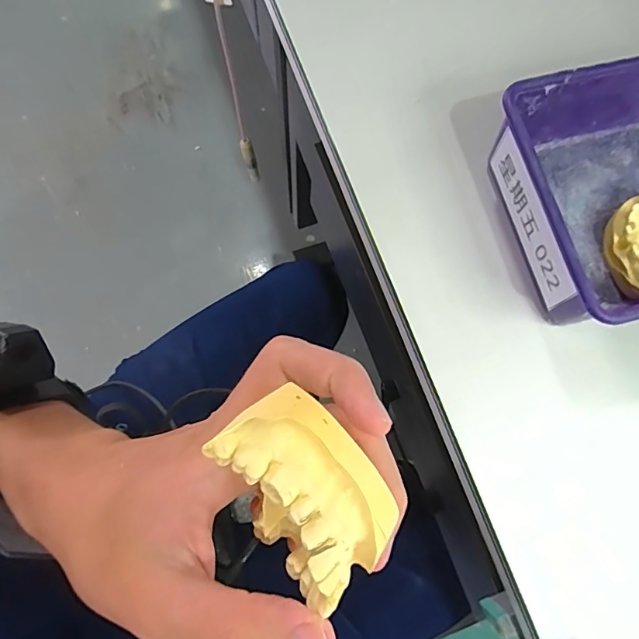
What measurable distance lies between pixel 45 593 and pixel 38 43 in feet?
5.676

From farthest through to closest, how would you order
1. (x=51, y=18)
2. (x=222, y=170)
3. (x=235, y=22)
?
1. (x=51, y=18)
2. (x=222, y=170)
3. (x=235, y=22)

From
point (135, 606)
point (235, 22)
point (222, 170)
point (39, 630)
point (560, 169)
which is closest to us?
point (135, 606)

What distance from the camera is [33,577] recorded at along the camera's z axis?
26.1 cm

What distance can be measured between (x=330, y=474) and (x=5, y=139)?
1583 mm

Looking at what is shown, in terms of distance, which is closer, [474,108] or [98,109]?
[474,108]

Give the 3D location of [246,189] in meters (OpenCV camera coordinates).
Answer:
(-0.207, -0.367, 1.323)

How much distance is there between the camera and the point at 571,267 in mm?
259

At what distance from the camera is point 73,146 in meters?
1.333

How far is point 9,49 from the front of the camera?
1467 mm

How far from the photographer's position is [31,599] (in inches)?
9.95

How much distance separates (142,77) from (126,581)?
1524 mm

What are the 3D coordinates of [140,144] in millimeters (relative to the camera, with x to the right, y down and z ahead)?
(-506, -495, 1326)

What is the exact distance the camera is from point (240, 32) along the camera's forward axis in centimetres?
111.6

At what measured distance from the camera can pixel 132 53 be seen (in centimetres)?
142.4

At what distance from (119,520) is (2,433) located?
110 millimetres

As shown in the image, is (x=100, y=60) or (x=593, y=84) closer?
(x=593, y=84)

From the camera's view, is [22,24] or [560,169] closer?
[560,169]

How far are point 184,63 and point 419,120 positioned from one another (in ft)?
4.073

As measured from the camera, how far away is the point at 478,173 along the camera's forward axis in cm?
34.1

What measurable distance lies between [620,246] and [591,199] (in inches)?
1.80

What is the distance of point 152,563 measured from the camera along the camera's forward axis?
15.2 centimetres

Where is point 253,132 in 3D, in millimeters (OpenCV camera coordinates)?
(-184, -525, 1313)
